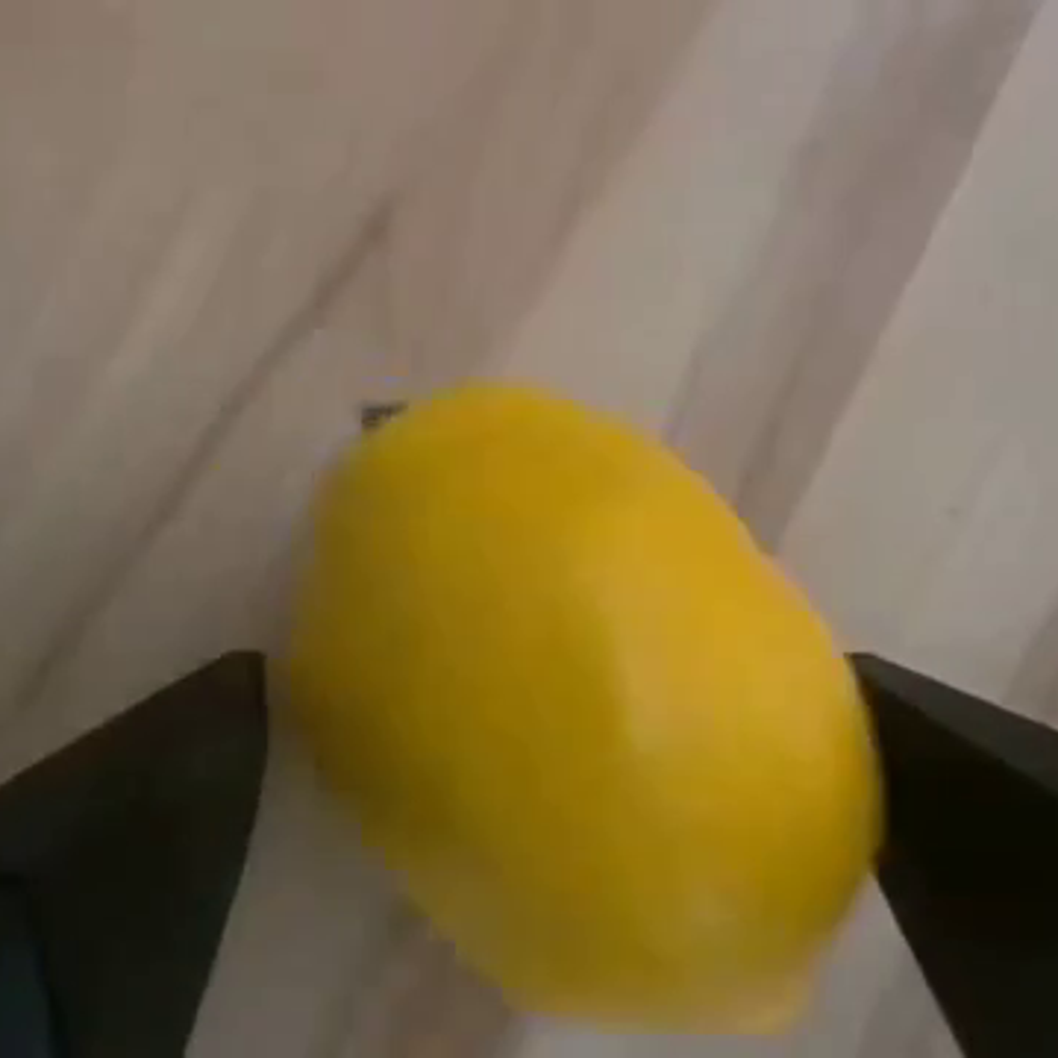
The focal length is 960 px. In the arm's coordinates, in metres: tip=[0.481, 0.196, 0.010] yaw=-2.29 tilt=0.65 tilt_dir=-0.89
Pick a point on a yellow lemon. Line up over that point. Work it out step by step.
Yellow lemon: pixel (577, 706)
Going straight down, the gripper lands at: (552, 697)
Offset right in the image ≈ -0.005 m, ignoring height (the point only appears right of the landing spot because of the viewpoint)
Offset up in the image ≈ -0.005 m
Image right, in the arm's axes = (cos(yaw), sin(yaw)) = (cos(-2.29), sin(-2.29)) = (-0.659, -0.752)
Image up, in the arm's axes = (-sin(yaw), cos(yaw)) = (0.752, -0.659)
Move = offset right × image right + offset up × image up = -0.005 × (-0.659, -0.752) + (-0.005) × (0.752, -0.659) = (0.000, 0.007) m
Target = tip + move = (0.481, 0.196) + (0.000, 0.007) = (0.481, 0.203) m
Distance to move = √(0.000² + 0.007²) = 0.007 m
Lined up to begin with (within 0.02 m)? 0.007 < 0.02, so yes
